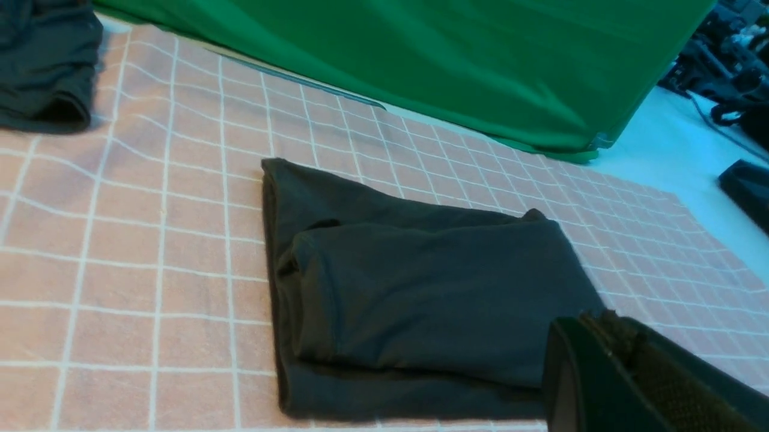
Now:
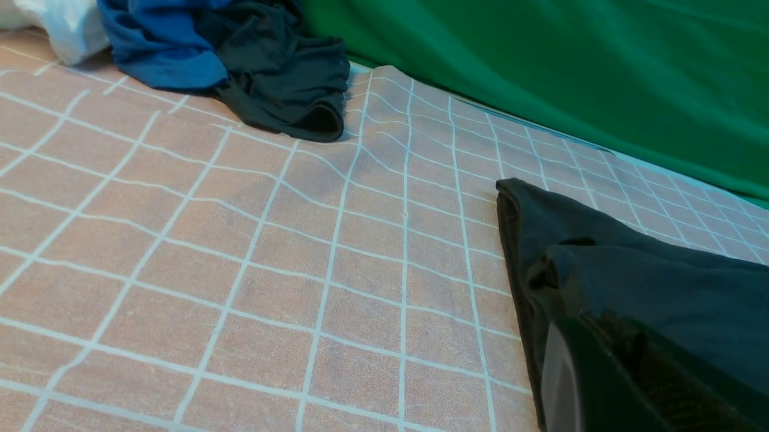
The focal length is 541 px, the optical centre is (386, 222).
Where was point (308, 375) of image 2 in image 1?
[55, 409]
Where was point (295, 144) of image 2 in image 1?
[32, 146]
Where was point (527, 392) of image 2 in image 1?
[272, 374]
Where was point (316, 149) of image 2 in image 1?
[58, 150]
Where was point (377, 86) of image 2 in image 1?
[135, 53]
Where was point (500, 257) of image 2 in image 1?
[261, 241]
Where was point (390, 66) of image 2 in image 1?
[151, 25]
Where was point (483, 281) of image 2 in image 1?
[241, 271]
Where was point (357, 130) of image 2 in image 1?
[110, 113]
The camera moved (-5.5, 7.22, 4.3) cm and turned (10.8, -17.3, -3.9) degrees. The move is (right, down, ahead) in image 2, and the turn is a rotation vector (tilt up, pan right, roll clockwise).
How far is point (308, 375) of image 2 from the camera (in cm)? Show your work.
Same point in image 1: (55, 409)
Lens distortion: small
With the camera's turn undone = (55, 409) rotated by (-10.8, 17.3, 3.9) degrees = (220, 482)
Shift in y = 482 − 375 = 107 px
Pixels from centre = 482 − 222 = 260 px
Depth = (focal length × move down − pixels from centre × move ahead) ÷ shift = (541 × 7.22 − 260 × 4.3) ÷ 107 = (3906.02 − 1118) ÷ 107 = 2788.02 ÷ 107 = 26.1 cm
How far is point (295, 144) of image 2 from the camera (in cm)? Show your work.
Same point in image 1: (32, 146)
Lens distortion: small
With the camera's turn undone = (32, 146) rotated by (-10.8, 17.3, 3.9) degrees = (236, 237)
Shift in y = 237 − 144 = 93 px
Pixels from centre = 237 − 222 = 15 px
Depth = (focal length × move down − pixels from centre × move ahead) ÷ shift = (541 × 7.22 − 15 × 4.3) ÷ 93 = (3906.02 − 64.5) ÷ 93 = 3841.52 ÷ 93 = 41.3 cm
